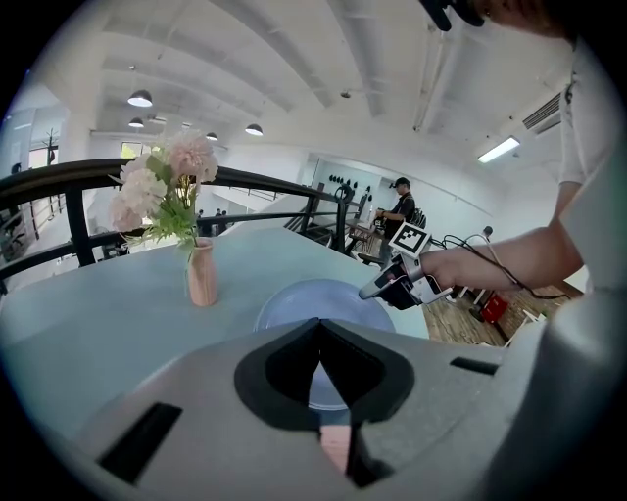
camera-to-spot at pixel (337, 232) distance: 4 ft.
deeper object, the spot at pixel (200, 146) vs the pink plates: Not in view.
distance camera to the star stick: No star stick in this image.
